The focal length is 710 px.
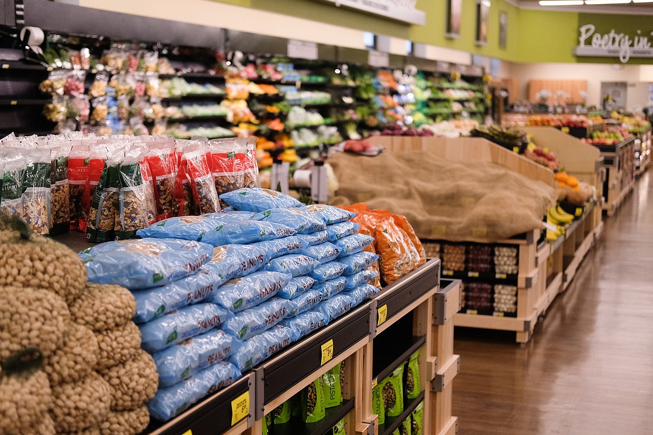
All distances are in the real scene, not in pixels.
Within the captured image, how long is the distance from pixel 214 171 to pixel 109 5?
4194 mm

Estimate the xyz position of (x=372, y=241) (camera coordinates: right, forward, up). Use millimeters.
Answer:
(159, 2472, -84)

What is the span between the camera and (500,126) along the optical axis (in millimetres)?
8348

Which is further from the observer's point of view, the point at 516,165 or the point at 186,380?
the point at 516,165

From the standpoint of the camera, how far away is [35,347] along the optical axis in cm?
109

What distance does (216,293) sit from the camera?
5.27ft

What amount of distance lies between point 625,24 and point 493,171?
17.5 metres

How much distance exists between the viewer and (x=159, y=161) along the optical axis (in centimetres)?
207

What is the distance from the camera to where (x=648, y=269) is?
7.35m

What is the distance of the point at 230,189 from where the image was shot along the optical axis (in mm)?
2287

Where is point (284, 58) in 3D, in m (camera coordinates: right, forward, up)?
(-0.51, 8.62, 1.92)

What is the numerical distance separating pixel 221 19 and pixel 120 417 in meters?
6.70

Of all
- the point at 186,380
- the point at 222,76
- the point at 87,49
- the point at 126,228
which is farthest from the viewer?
the point at 222,76

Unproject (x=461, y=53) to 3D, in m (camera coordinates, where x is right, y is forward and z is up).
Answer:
(3.02, 15.93, 3.66)

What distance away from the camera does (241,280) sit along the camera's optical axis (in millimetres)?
1709

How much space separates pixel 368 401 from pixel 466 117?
1375 cm

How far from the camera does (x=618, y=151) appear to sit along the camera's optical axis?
1118 cm

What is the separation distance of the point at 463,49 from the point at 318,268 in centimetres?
1496

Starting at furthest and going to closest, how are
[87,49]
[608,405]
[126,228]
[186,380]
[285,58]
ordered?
[285,58] > [87,49] > [608,405] > [126,228] > [186,380]

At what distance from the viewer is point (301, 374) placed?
1841mm

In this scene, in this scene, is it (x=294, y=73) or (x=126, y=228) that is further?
(x=294, y=73)

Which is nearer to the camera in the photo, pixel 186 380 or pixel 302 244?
pixel 186 380

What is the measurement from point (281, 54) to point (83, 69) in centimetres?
323
